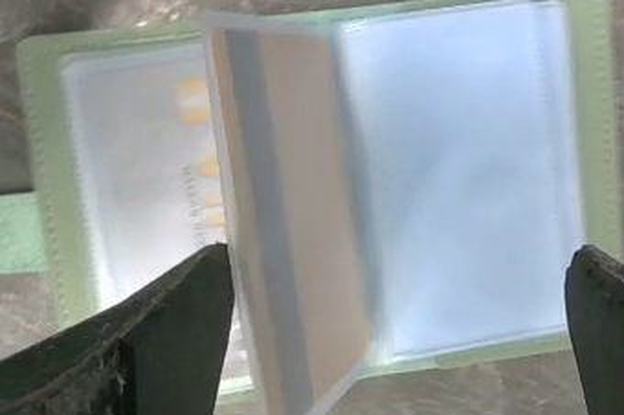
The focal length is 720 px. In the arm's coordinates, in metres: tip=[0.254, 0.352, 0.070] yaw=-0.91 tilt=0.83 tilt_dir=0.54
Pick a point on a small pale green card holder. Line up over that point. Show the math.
Small pale green card holder: pixel (87, 57)
Where the gripper would land: (375, 230)
Gap right in the image ≈ -0.076 m
Gap up in the image ≈ 0.049 m
Image right, in the arm's axes = (cos(yaw), sin(yaw)) = (cos(-0.91), sin(-0.91)) = (0.614, -0.790)
Image up, in the arm's axes = (-sin(yaw), cos(yaw)) = (0.790, 0.614)
Move = gap right × image right + gap up × image up = -0.076 × (0.614, -0.790) + 0.049 × (0.790, 0.614) = (-0.008, 0.090) m
New position = tip + move = (0.254, 0.352) + (-0.008, 0.090) = (0.246, 0.442) m
Length of the move = √((-0.008)² + 0.090²) = 0.090 m
Lined up to begin with (within 0.02 m)? 0.090 ≥ 0.02, so no
